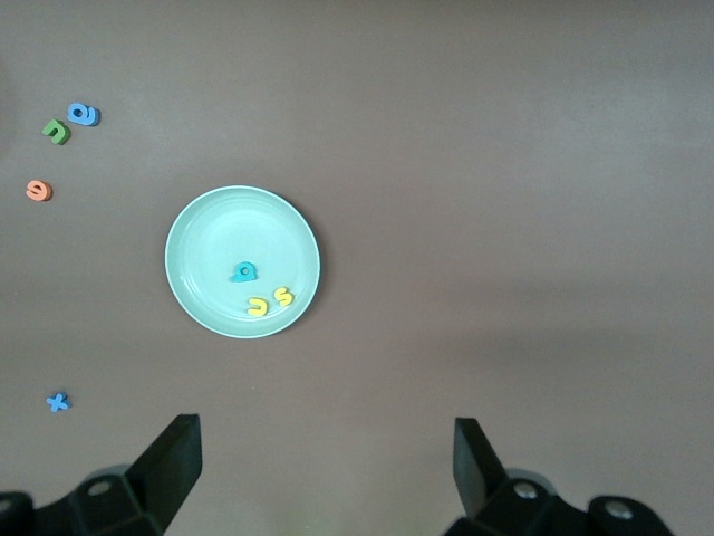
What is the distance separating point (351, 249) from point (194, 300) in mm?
220

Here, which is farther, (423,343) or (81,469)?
(81,469)

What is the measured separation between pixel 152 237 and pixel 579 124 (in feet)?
1.882

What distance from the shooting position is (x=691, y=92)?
1.763 feet

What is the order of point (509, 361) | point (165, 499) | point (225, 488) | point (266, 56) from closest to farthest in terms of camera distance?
1. point (165, 499)
2. point (266, 56)
3. point (509, 361)
4. point (225, 488)

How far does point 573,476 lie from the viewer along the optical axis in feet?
2.098

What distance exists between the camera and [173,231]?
0.543m

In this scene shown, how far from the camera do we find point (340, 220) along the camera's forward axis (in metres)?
0.568

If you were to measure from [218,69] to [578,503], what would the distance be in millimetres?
795

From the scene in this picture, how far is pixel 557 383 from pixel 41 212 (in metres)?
0.742

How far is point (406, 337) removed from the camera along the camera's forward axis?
59.8 cm

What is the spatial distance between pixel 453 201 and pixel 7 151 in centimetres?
57.9

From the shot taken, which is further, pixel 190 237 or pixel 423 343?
pixel 423 343

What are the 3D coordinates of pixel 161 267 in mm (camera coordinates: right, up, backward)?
(-268, 3, -580)

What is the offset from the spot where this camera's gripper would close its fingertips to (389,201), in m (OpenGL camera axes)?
(0.050, 0.148, -0.399)

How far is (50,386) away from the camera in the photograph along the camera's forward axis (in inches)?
24.13

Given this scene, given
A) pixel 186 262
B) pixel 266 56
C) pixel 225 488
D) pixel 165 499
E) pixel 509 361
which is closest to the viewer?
pixel 165 499

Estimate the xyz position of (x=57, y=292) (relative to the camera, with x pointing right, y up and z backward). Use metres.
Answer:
(-0.414, -0.030, -0.586)

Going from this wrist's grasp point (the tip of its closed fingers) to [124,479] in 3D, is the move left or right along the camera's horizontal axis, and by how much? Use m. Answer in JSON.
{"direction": "left", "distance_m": 0.052}

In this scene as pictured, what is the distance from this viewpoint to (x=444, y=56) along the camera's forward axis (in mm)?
530

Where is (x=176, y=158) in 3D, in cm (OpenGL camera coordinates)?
(-23.5, 14.4, -55.2)

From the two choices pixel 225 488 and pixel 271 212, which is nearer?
pixel 271 212

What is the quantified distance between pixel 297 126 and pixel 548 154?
32.3 cm

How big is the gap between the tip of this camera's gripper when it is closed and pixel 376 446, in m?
0.508

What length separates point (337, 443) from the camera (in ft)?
2.065

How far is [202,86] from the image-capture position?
21.08 inches

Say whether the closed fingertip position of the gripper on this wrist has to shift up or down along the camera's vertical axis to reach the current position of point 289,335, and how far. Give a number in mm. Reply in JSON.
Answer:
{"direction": "down", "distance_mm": 31}
